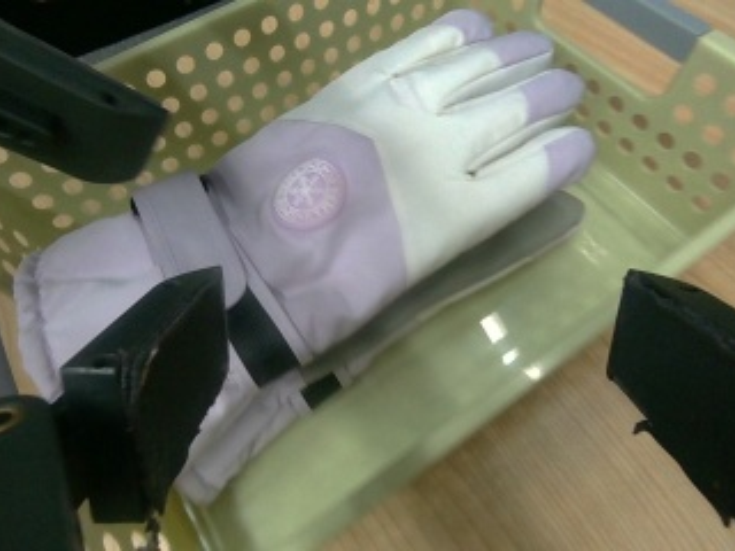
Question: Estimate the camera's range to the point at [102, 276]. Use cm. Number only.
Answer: 18.9

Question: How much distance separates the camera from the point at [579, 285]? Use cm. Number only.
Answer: 23.5

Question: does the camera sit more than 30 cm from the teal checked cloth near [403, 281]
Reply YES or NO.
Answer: Not visible

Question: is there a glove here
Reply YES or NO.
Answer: YES

